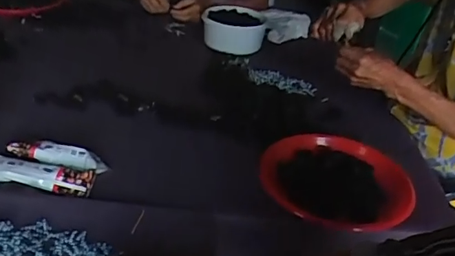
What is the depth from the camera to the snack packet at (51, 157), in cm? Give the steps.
Edges: (5, 146), (108, 167)
Physical size across the view ≈ 15.4 cm
Size in pixels = √((108 − 5)² + (167 − 146)²) = 105 px
Focal length ≈ 460 px
Distance = focal length × physical size / size in pixels = 460 × 15.4 / 105 = 67.5 cm
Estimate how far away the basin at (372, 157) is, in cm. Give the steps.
Edges: (261, 157), (414, 208)
Physical size across the view ≈ 24.9 cm
Size in pixels = √((414 − 261)² + (208 − 157)²) = 161 px
Distance = focal length × physical size / size in pixels = 460 × 24.9 / 161 = 71.1 cm
